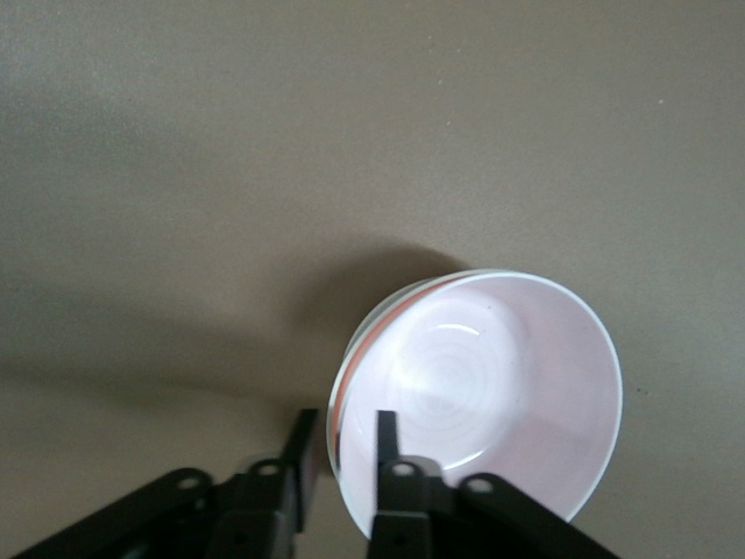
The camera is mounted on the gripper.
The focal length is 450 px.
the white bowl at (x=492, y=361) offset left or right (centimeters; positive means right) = +6.3
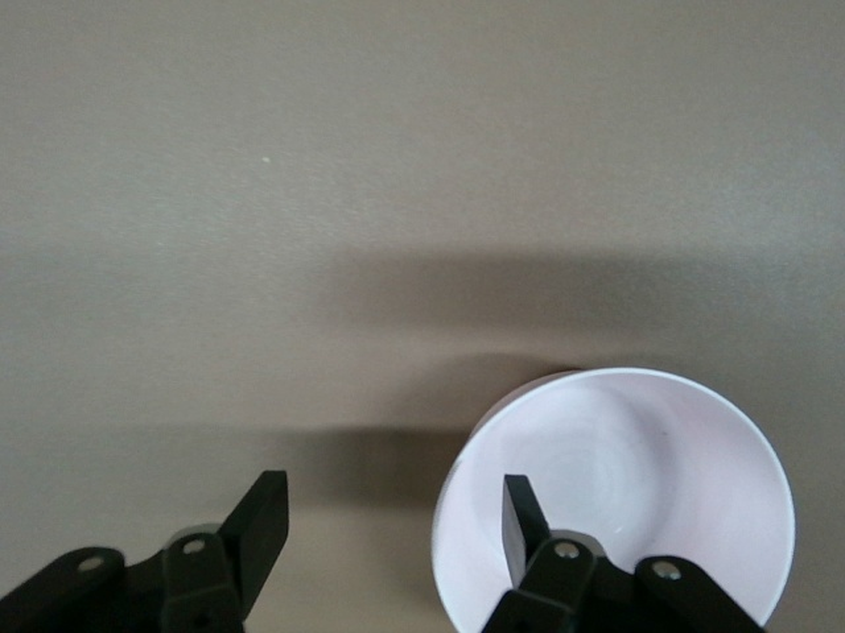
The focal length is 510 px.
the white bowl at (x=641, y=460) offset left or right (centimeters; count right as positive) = +9.5
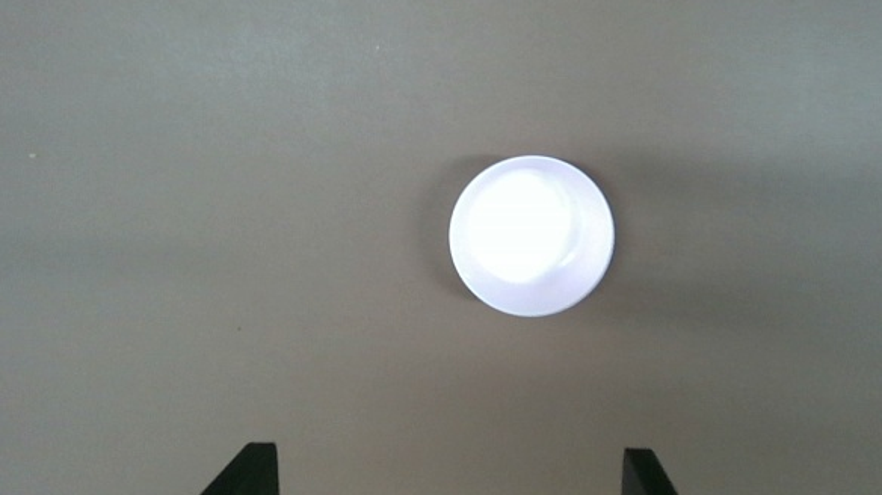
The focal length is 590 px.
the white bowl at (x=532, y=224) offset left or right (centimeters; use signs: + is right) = +4.4
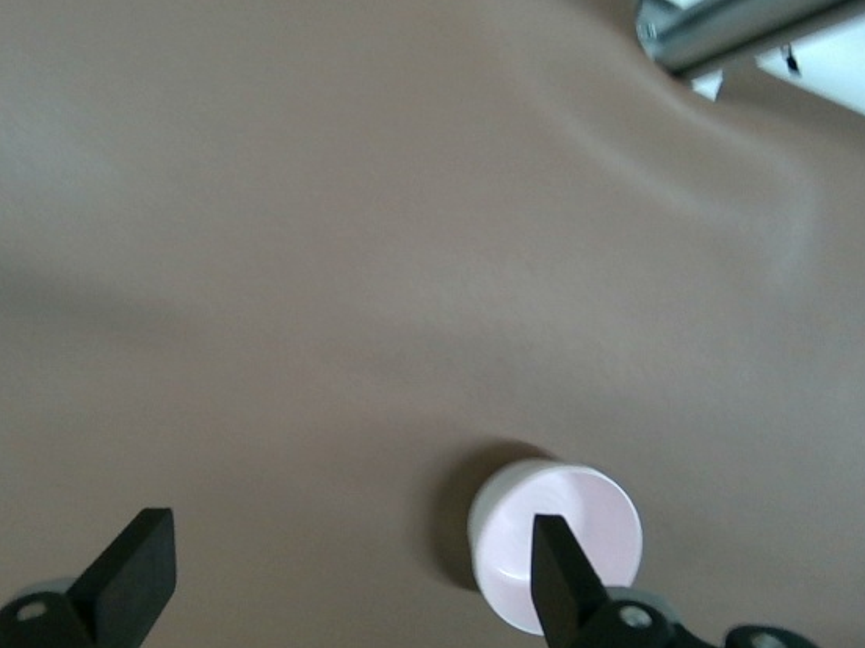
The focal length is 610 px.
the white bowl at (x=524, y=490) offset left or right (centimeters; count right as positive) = +10.2
